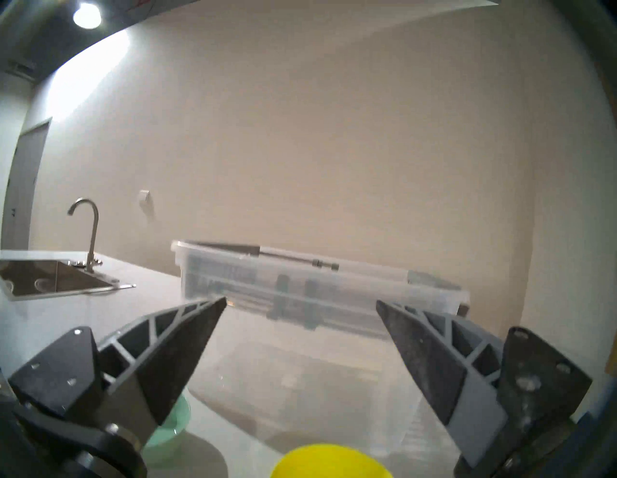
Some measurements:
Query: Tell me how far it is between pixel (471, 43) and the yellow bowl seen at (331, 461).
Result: It comes to 1833 mm.
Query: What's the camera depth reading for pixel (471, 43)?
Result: Approximately 1045 mm.
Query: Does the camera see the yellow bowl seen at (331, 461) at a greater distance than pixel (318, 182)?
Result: no
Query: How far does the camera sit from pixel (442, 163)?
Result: Maybe 1086 mm.
